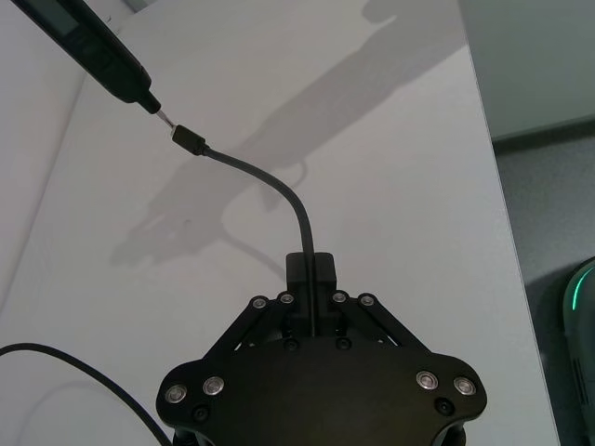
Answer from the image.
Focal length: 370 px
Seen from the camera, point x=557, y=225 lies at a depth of 1021mm.
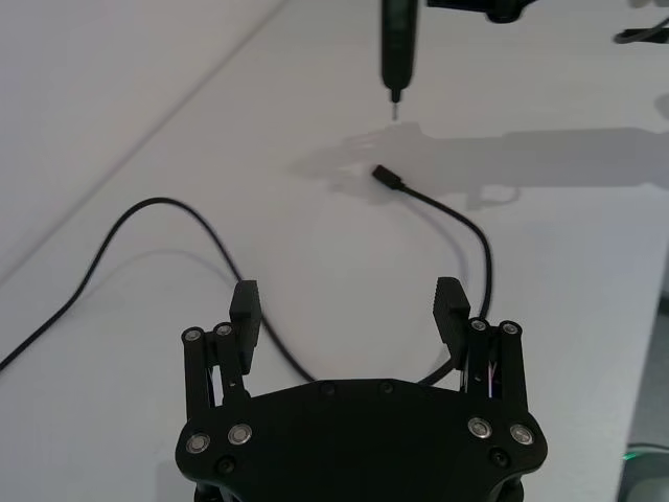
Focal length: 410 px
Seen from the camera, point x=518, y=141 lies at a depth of 400mm.
